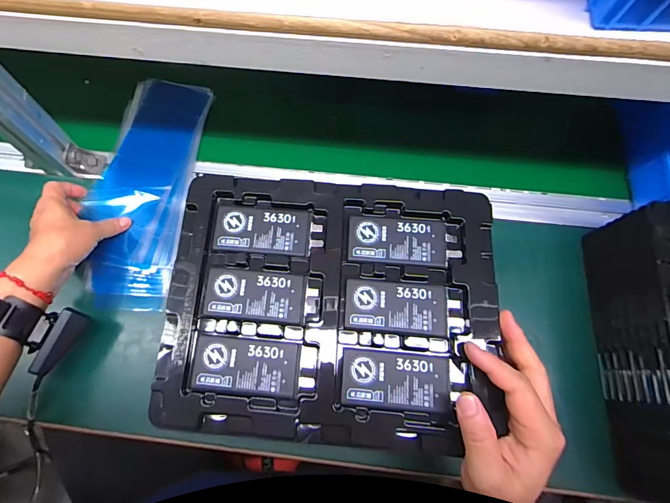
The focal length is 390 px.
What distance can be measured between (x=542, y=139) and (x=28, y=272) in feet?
2.245

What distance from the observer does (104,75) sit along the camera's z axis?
538 mm

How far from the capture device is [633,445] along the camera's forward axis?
41.4cm

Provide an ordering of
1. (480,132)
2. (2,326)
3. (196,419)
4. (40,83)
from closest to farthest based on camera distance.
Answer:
1. (196,419)
2. (2,326)
3. (40,83)
4. (480,132)

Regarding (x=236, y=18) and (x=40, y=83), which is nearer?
(x=236, y=18)

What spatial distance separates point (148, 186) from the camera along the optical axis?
1.567ft

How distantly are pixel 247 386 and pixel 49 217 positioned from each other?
28.4 cm

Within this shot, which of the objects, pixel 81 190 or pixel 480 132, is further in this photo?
pixel 480 132

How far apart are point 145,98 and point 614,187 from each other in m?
0.642

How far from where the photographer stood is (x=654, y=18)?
1.009ft

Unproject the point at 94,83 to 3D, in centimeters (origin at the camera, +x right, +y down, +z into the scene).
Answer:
(-35.4, -24.7, 53.7)

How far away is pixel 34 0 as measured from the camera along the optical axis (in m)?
0.292

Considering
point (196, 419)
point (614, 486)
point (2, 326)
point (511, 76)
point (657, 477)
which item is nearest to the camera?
point (196, 419)

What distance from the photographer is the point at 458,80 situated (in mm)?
622

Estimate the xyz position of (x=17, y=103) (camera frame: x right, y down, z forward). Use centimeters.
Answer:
(-33.3, -15.5, 37.4)

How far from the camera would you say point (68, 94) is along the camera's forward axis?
52.3 cm

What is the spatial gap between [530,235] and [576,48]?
0.739 feet

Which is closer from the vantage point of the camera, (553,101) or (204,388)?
(204,388)

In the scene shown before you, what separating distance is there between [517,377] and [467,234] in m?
0.121

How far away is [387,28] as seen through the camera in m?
0.310

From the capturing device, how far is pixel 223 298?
325 mm

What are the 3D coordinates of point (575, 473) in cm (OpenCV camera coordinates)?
(25.2, 23.6, 44.8)

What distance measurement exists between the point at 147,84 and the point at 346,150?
1.163ft
